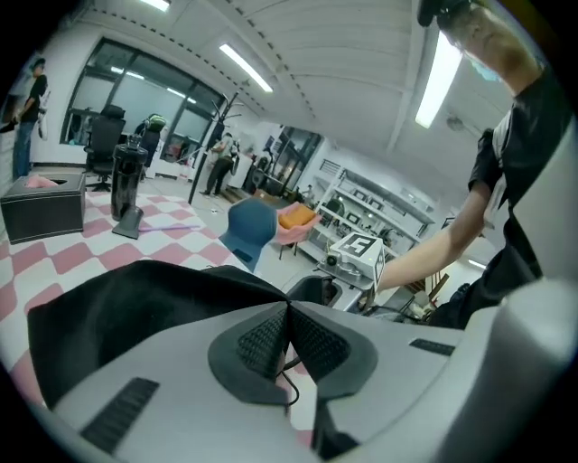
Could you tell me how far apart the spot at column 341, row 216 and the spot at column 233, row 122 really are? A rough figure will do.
roughly 3.6 m

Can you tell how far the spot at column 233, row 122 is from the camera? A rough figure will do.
roughly 2.9 m

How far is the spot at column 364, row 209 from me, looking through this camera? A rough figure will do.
roughly 2.3 m

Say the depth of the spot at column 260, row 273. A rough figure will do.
roughly 1.6 m

